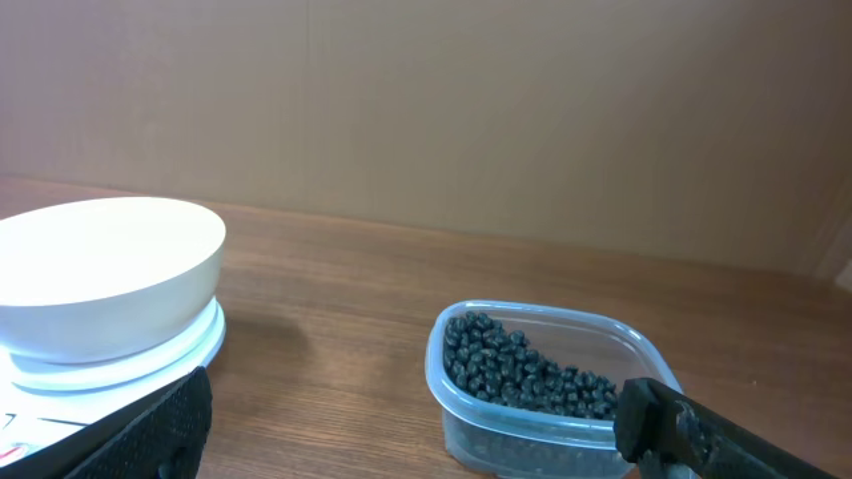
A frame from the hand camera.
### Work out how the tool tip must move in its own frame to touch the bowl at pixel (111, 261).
Left: 27.1 cm, then down: 10.1 cm, then forward: 25.6 cm

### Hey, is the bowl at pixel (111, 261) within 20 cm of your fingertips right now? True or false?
False

